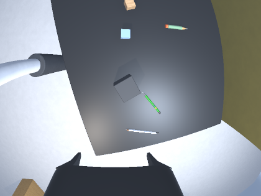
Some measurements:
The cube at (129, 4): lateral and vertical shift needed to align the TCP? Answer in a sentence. The offset is 5.0 centimeters to the right and 31.9 centimeters up.
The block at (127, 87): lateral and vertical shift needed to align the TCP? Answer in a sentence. The offset is 4.0 centimeters to the right and 3.9 centimeters up.
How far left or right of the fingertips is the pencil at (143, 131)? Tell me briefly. About 11.8 centimeters to the right, I think.
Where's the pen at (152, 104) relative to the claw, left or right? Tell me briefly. My answer: right.
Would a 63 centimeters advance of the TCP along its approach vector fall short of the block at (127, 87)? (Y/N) N
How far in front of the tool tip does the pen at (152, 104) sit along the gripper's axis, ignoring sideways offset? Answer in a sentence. That'd be 31.5 centimeters.
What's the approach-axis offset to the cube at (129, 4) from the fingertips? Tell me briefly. Still 28.5 centimeters.
